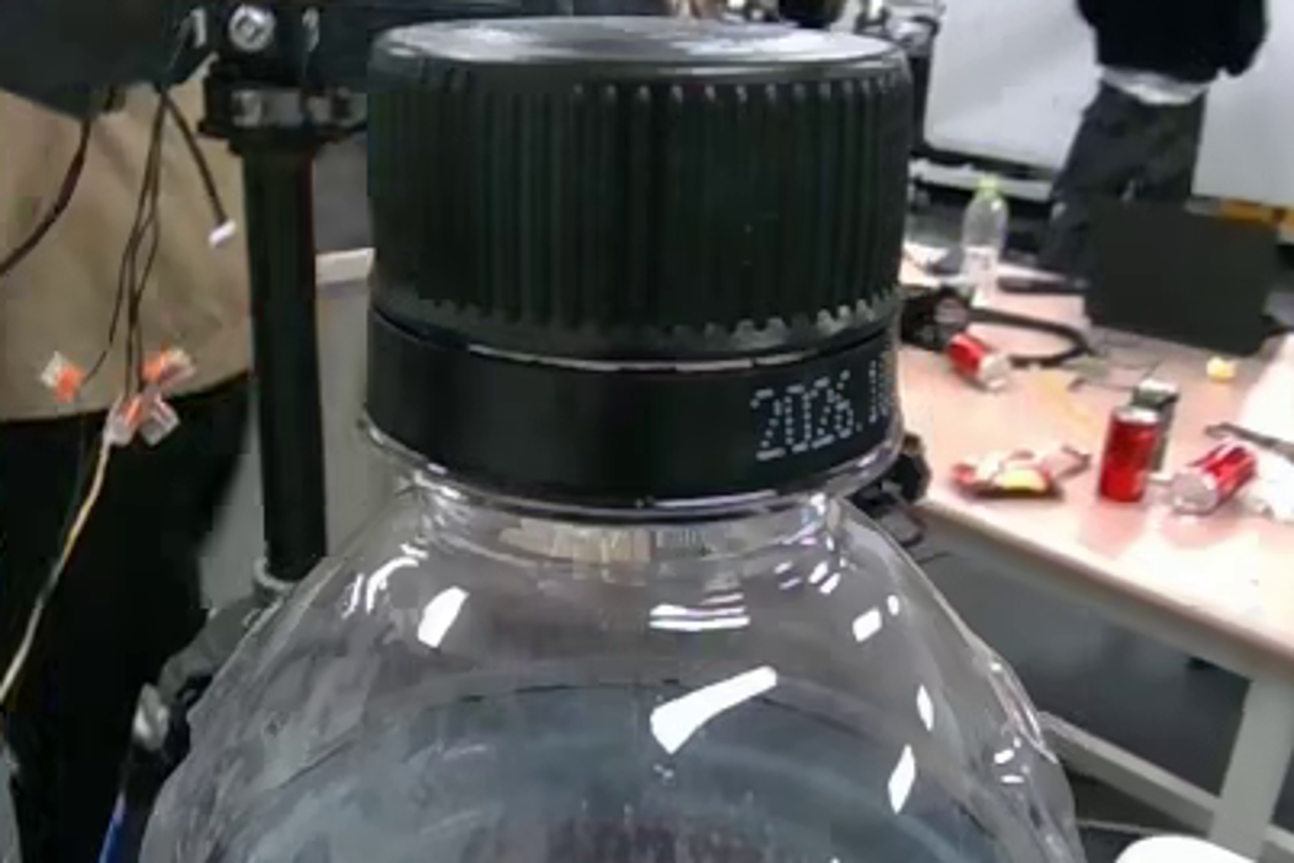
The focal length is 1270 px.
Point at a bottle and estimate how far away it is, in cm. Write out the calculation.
Location: (986, 223)
Edges: (986, 178), (986, 288)
Apparent span = 288 - 178 = 110 px
Real span ~ 18.3 cm
Distance from the camera = focal length * real span / apparent span = 1270 * 18.3 / 110 = 211.3 cm
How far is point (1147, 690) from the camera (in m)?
2.487
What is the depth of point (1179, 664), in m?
2.580
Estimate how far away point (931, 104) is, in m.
6.237
